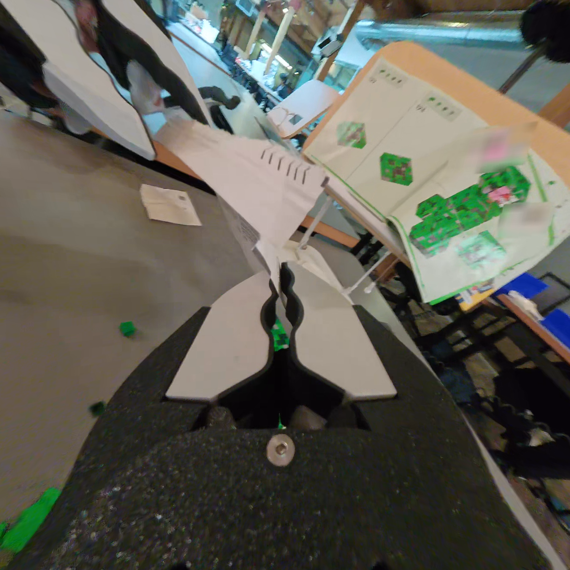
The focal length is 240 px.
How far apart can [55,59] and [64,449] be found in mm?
223

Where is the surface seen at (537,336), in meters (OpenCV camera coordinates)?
(1.243, 0.255, 1.178)

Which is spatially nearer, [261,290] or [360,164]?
[261,290]

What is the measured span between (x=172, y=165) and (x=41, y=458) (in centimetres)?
44.9

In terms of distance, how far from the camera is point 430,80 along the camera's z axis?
348 millimetres

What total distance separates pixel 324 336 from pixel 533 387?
6.412ft

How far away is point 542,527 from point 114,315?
2593 millimetres

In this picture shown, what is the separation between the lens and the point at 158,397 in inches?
2.50

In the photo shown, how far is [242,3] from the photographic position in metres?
4.99

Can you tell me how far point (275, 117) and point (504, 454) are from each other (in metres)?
2.32

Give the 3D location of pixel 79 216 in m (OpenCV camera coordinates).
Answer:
(-0.243, -0.081, 0.282)

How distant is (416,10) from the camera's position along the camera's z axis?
4661mm

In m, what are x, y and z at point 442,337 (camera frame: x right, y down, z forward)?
(1.168, 0.392, 1.777)

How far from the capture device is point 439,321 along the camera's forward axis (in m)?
3.09

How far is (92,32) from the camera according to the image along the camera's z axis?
0.16 metres

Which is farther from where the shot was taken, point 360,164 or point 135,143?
point 360,164

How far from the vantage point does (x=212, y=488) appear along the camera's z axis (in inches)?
1.75

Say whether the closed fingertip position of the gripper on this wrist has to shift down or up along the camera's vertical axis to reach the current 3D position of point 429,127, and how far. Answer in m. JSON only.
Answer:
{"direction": "up", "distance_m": 0.219}

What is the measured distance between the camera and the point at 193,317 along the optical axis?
0.09 m

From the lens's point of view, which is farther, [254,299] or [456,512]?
[254,299]

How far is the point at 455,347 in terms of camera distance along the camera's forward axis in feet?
9.05

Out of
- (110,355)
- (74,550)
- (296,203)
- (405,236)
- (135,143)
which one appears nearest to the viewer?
(74,550)

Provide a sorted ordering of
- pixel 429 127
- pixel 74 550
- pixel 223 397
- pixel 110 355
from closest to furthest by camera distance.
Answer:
1. pixel 74 550
2. pixel 223 397
3. pixel 110 355
4. pixel 429 127

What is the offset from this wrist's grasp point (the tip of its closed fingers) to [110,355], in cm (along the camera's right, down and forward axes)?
(-14.6, 6.9, 5.9)

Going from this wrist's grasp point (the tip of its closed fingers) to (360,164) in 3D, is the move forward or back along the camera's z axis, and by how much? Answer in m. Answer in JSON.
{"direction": "forward", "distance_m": 0.237}

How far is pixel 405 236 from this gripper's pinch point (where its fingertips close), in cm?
23.6

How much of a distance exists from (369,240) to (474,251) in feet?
6.90
